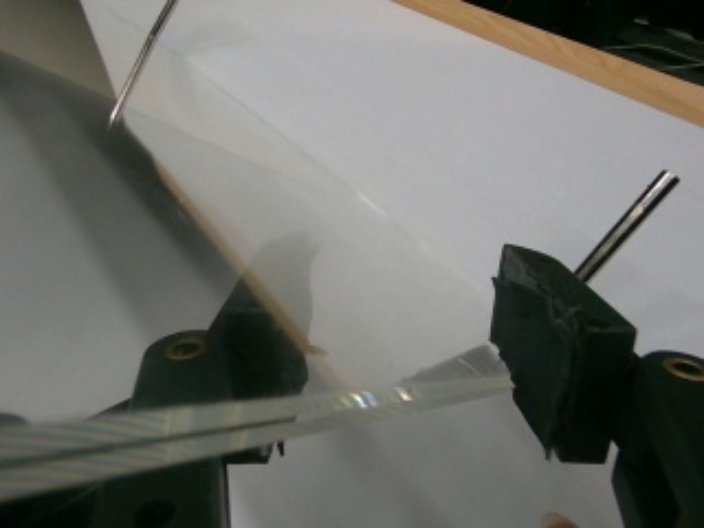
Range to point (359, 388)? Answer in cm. 15.5 cm.
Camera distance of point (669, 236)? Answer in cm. 20.4 cm.
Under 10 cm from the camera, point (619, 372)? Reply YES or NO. YES.
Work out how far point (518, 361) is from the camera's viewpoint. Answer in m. 0.093 m.
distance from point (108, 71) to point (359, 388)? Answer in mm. 283 mm.
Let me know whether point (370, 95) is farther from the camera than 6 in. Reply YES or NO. YES.
